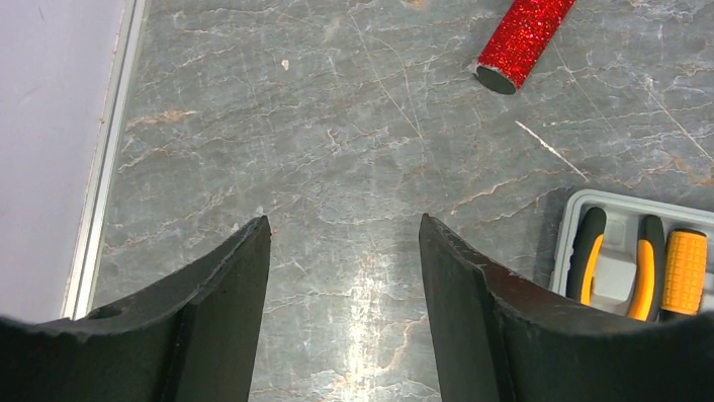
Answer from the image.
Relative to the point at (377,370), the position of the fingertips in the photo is higher.
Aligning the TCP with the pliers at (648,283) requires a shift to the right.
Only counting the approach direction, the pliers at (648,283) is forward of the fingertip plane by 4.3 cm.
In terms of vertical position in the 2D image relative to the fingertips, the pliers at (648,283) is further down.
